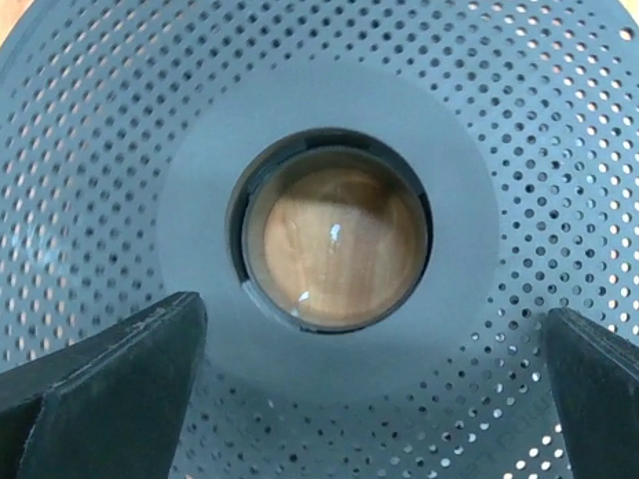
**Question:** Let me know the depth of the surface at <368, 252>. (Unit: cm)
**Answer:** 20.4

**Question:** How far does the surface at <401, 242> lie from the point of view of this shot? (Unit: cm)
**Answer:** 20.1

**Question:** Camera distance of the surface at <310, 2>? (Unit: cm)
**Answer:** 15.9

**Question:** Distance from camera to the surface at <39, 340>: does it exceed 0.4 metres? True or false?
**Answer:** false

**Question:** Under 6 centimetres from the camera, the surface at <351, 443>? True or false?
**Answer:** false

